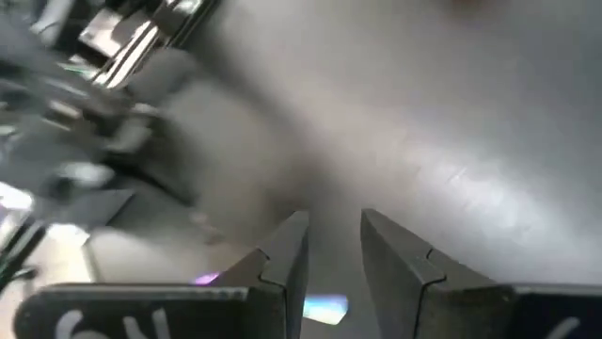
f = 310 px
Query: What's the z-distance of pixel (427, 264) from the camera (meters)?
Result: That's 0.067 m.
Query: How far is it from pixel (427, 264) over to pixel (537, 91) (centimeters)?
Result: Approximately 26.4 cm.
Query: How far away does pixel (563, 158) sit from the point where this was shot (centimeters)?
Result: Around 23.0 cm.
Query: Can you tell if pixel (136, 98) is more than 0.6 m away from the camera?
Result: no
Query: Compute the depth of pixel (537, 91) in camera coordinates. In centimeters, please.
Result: 25.3 cm from the camera.
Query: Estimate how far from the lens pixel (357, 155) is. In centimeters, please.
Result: 31.6 cm or so.
